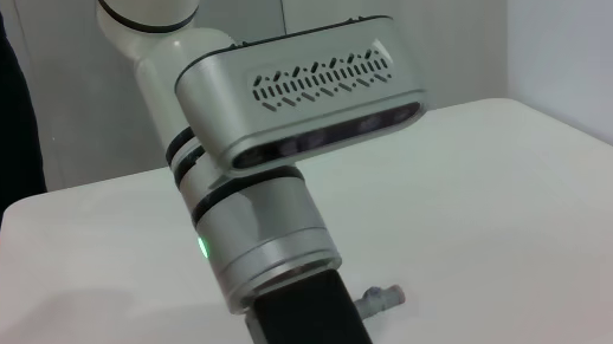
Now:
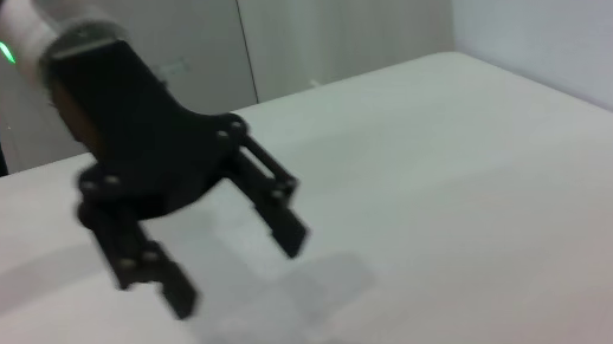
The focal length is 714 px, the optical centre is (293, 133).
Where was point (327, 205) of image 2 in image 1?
[369, 249]
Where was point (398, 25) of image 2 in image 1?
[446, 63]
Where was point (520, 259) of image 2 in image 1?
[572, 326]
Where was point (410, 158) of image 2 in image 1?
[457, 207]
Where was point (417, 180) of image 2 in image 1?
[464, 230]
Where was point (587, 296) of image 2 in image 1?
out of view
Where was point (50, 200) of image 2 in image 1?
[90, 222]
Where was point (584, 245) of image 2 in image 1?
out of view
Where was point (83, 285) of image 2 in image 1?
[118, 314]
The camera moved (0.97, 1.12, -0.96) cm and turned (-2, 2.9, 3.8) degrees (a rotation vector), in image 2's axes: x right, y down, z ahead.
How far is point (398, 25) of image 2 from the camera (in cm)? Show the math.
In image 1: (446, 63)
Lens distortion: small
With the camera's turn undone = (446, 63) rotated by (2, -2.9, -3.8) degrees = (403, 30)
Disparity in x = 403 - 398 = 5 px, too small to triangulate
Depth by eye ≈ 131.2 cm
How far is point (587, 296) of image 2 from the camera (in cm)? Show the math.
In image 1: out of view, so can't triangulate
Depth by eye ≈ 44.5 cm
